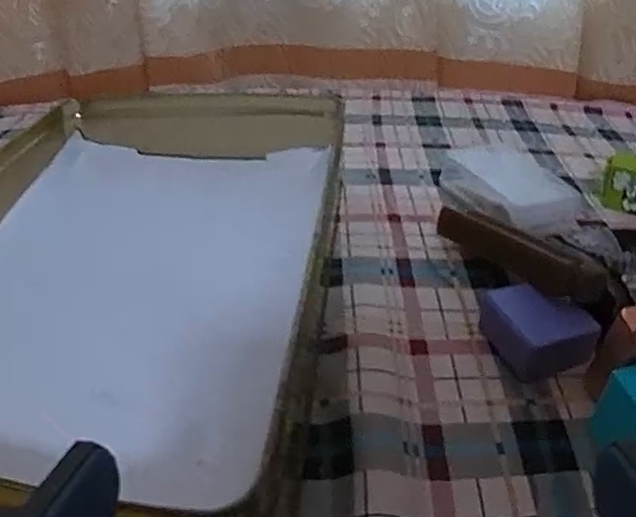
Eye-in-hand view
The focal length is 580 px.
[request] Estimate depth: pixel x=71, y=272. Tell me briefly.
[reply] I'd estimate 271 mm.
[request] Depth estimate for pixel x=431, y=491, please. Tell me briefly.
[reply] Around 177 mm.
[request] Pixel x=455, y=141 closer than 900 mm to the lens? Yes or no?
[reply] yes
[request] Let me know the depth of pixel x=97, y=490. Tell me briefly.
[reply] It's about 96 mm away.
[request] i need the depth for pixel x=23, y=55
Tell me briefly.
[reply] The camera is 508 mm from pixel x=23, y=55.
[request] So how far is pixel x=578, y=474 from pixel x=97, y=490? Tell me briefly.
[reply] It's about 160 mm.
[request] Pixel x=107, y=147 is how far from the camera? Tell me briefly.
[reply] Estimated at 380 mm.
